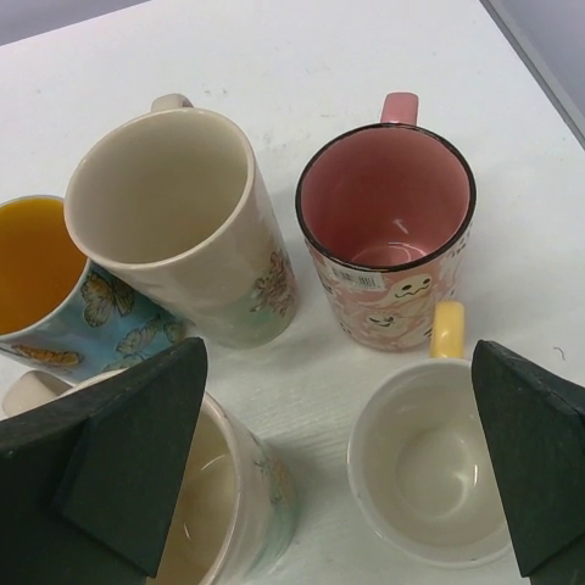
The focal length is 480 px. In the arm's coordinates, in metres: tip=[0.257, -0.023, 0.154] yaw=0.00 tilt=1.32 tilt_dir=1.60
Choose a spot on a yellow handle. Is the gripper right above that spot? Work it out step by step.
Yellow handle: at (449, 329)
Spot straight below the gripper: (359, 398)
Offset right in the picture ≈ 0.042 m
Offset up in the picture ≈ 0.034 m
Picture right, in the arm's axes = (cos(yaw), sin(yaw)) = (cos(0.00), sin(0.00)) = (1.000, 0.000)
Picture up, in the arm's axes = (-sin(yaw), cos(yaw)) = (0.000, 1.000)
Move = offset right · picture right + offset up · picture up = 0.042 · (1.000, 0.000) + 0.034 · (0.000, 1.000) = (0.042, 0.034) m
Goal = tip + move = (0.257, -0.023) + (0.042, 0.034) = (0.299, 0.011) m
Distance to move = √(0.042² + 0.034²) = 0.054 m
Lined up (within 0.02 m)? 0.054 ≥ 0.02, so no
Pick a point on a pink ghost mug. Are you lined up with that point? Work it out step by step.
Pink ghost mug: at (385, 233)
Spot straight below the gripper: (359, 398)
Offset right in the picture ≈ 0.012 m
Offset up in the picture ≈ 0.128 m
Picture right, in the arm's axes = (cos(yaw), sin(yaw)) = (cos(0.00), sin(0.00)) = (1.000, 0.000)
Picture up, in the arm's axes = (-sin(yaw), cos(yaw)) = (0.000, 1.000)
Move = offset right · picture right + offset up · picture up = 0.012 · (1.000, 0.000) + 0.128 · (0.000, 1.000) = (0.012, 0.128) m
Goal = tip + move = (0.257, -0.023) + (0.012, 0.128) = (0.269, 0.105) m
Distance to move = √(0.012² + 0.128²) = 0.129 m
Lined up (within 0.02 m)? 0.129 ≥ 0.02, so no
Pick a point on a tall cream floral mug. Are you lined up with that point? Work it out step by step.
Tall cream floral mug: at (174, 219)
Spot straight below the gripper: (359, 398)
Offset right in the picture ≈ -0.113 m
Offset up in the picture ≈ 0.116 m
Picture right, in the arm's axes = (cos(yaw), sin(yaw)) = (cos(0.00), sin(0.00)) = (1.000, 0.000)
Picture up, in the arm's axes = (-sin(yaw), cos(yaw)) = (0.000, 1.000)
Move = offset right · picture right + offset up · picture up = -0.113 · (1.000, 0.000) + 0.116 · (0.000, 1.000) = (-0.113, 0.116) m
Goal = tip + move = (0.257, -0.023) + (-0.113, 0.116) = (0.144, 0.093) m
Distance to move = √((-0.113)² + 0.116²) = 0.162 m
Lined up (within 0.02 m)? 0.162 ≥ 0.02, so no
